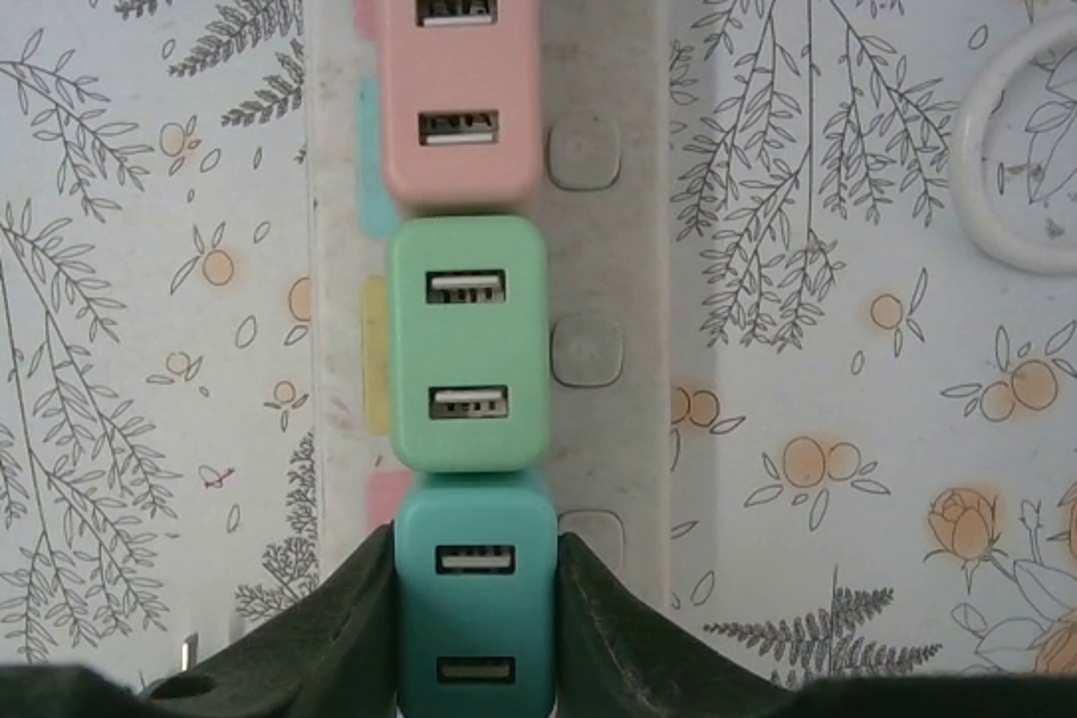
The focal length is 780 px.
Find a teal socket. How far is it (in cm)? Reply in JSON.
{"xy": [477, 534], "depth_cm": 12.1}
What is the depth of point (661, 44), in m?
0.163
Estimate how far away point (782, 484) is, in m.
0.200
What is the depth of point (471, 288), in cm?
12.3
